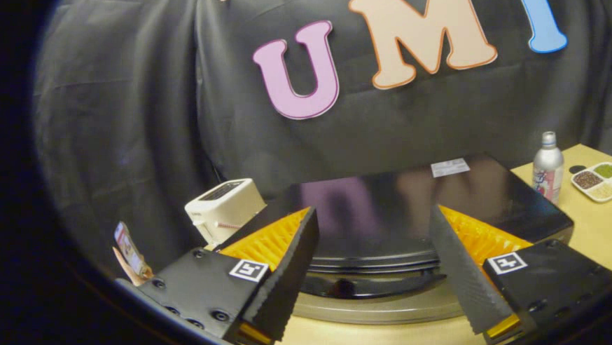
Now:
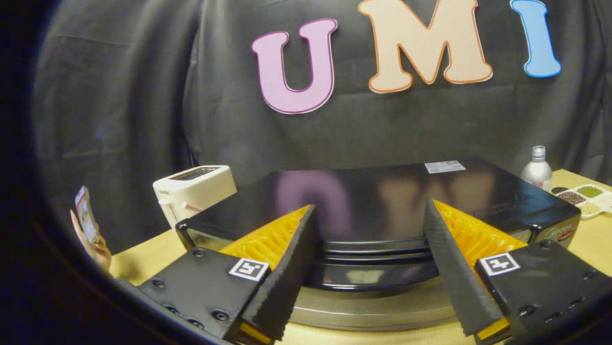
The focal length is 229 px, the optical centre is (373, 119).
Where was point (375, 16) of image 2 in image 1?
[368, 11]
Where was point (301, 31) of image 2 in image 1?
[297, 37]
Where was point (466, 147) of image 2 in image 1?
[479, 132]
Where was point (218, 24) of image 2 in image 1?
[215, 40]
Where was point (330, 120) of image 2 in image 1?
[341, 121]
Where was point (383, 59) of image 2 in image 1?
[383, 54]
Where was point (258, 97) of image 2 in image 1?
[268, 107]
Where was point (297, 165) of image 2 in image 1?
[318, 167]
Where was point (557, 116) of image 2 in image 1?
[568, 92]
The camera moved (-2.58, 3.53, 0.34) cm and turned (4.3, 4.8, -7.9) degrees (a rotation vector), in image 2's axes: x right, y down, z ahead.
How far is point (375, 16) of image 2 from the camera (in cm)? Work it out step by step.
Match in image 1: (368, 11)
Lens distortion: too large to triangulate
Depth ≈ 60.2 cm
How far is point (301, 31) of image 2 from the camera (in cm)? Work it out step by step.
Match in image 1: (297, 37)
Lens distortion: too large to triangulate
Depth ≈ 64.0 cm
